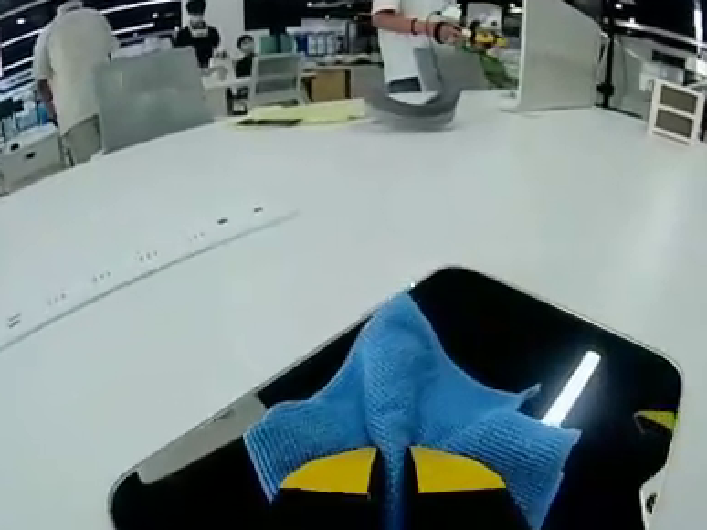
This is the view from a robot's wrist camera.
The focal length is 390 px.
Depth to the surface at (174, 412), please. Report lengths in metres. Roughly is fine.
around 0.15 m
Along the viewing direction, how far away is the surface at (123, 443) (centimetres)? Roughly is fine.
around 13 cm
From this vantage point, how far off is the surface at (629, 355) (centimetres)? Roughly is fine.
around 16 cm
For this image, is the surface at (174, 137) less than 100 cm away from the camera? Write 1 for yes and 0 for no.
1
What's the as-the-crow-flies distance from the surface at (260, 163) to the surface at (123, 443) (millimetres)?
around 394 mm
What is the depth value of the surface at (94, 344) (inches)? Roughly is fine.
around 7 in
